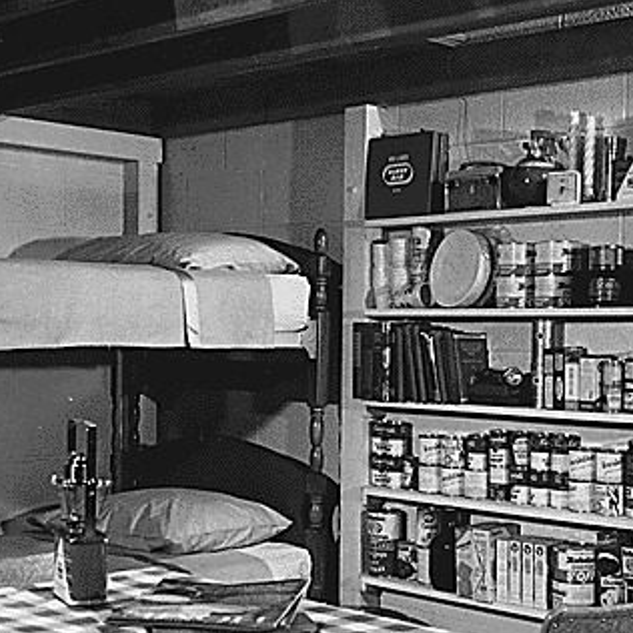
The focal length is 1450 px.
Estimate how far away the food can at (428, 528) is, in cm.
437.1
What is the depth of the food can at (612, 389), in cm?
389.1
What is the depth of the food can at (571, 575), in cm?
392.4
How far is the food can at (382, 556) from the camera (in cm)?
447.3
